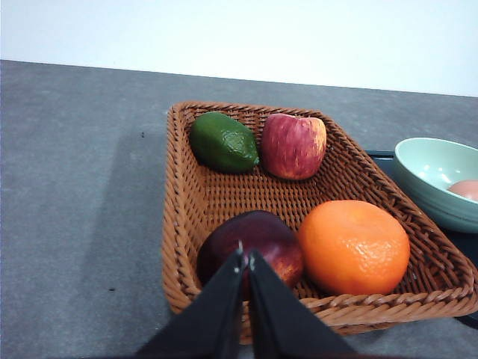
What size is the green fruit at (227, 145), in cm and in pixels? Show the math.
Real size ≈ 8.0 cm
Opposite edges: (191, 128), (258, 161)
Size in the image = √((258 − 191)² + (161 − 128)²) = 75 px
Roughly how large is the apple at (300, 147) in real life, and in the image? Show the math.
Real size ≈ 6.8 cm
Opposite edges: (261, 143), (325, 151)
Size in the image = √((325 − 261)² + (151 − 143)²) = 64 px
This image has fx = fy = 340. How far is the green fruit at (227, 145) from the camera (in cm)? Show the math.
Distance from the camera = focal length × real size ÷ size in the image = 340 × 8.0 ÷ 75 = 36.3 cm
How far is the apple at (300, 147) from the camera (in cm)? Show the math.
Distance from the camera = focal length × real size ÷ size in the image = 340 × 6.8 ÷ 64 = 36.1 cm
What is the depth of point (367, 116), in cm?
63.1
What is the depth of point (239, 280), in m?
0.102
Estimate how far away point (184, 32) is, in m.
0.646
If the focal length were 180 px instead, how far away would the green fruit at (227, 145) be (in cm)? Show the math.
Distance from the camera = focal length × real size ÷ size in the image = 180 × 8.0 ÷ 75 = 19.2 cm
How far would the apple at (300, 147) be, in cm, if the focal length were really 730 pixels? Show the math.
Distance from the camera = focal length × real size ÷ size in the image = 730 × 6.8 ÷ 64 = 77.6 cm
